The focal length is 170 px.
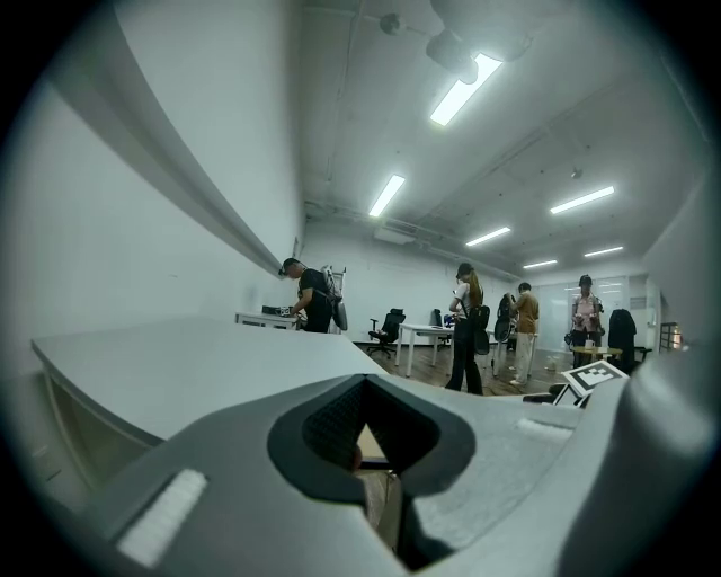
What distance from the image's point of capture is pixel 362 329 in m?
4.029

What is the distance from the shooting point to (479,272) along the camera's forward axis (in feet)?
16.652

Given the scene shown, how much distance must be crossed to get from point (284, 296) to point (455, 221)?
455.4 cm

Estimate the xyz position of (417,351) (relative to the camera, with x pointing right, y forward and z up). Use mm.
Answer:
(1327, 3845, -1491)

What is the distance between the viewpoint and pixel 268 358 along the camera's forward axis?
500mm

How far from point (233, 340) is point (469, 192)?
4127 millimetres

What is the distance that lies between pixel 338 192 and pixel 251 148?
8.373ft

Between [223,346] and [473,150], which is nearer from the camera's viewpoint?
[223,346]

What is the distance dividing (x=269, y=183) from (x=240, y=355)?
5.274 feet

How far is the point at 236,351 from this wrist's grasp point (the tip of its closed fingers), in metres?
0.613

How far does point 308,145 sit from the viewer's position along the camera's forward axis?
1.979 meters

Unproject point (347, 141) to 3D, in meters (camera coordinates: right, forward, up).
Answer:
(-0.212, 2.008, 2.149)

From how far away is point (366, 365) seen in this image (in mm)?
589

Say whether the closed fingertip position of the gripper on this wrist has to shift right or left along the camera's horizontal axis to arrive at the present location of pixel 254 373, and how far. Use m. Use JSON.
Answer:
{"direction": "left", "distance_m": 0.294}

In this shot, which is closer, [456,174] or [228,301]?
[228,301]

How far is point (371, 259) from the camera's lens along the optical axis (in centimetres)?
428.5

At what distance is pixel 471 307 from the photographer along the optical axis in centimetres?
168.2

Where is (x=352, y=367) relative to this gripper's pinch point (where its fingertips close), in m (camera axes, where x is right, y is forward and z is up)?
(-0.042, 0.439, -0.216)

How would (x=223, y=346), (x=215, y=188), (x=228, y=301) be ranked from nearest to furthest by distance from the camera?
(x=223, y=346)
(x=215, y=188)
(x=228, y=301)

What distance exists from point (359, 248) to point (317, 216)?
1316 millimetres

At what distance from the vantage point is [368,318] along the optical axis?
13.481ft

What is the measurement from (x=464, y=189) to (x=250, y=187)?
3.312 meters

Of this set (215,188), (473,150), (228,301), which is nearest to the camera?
(215,188)

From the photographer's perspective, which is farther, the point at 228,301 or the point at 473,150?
the point at 473,150

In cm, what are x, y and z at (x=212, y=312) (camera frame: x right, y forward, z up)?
(-106.4, 97.4, -16.8)

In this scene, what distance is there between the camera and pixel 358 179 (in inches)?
111.31

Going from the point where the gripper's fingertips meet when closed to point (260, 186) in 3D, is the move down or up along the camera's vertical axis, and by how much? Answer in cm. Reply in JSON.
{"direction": "up", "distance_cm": 93.0}
